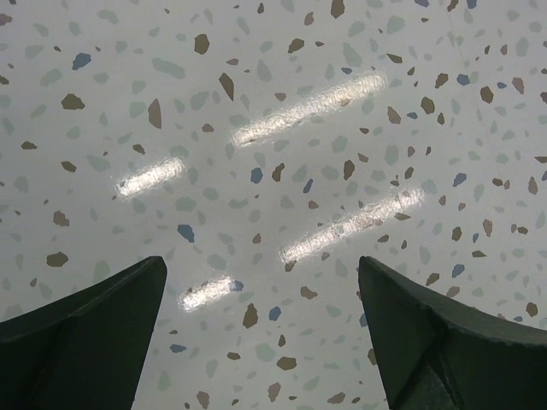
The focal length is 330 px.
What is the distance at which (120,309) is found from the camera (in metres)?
0.105

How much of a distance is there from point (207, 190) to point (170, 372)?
0.192 meters

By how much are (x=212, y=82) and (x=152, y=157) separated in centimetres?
9.2

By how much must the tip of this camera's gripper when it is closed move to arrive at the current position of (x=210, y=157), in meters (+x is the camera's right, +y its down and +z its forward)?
(-0.059, -0.073, 0.177)

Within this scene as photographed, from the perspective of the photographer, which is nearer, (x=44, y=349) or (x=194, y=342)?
(x=44, y=349)

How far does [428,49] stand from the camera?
0.347 meters

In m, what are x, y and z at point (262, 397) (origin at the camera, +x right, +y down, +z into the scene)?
(-0.017, 0.205, 0.356)

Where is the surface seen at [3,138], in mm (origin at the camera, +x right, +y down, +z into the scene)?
(-248, -62, 297)

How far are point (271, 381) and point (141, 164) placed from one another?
10.31 inches

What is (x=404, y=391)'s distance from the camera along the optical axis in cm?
9.6

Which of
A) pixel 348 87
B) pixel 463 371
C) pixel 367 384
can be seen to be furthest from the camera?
pixel 367 384

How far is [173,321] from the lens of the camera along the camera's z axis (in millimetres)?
335

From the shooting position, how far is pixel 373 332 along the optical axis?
4.95 inches

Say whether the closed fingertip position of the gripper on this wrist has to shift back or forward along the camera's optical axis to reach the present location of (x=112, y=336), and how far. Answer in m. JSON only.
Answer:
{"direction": "back", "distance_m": 0.049}

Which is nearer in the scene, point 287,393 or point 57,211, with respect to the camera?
point 57,211

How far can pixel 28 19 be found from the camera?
29.2 cm

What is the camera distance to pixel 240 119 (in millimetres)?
326

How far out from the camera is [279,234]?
1.122 feet

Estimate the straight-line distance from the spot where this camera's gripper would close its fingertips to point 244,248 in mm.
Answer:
193

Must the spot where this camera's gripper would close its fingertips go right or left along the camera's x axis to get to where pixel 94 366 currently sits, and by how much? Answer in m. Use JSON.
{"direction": "left", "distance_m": 0.042}

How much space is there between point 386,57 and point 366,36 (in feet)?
0.099

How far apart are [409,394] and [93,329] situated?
8.9cm

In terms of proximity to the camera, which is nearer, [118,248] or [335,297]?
[118,248]

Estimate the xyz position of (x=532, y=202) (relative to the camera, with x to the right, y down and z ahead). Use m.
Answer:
(0.293, -0.007, 0.382)

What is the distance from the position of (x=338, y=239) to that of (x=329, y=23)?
219 millimetres

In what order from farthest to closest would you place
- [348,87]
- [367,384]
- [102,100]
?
1. [367,384]
2. [348,87]
3. [102,100]

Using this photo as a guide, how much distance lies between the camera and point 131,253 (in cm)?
32.3
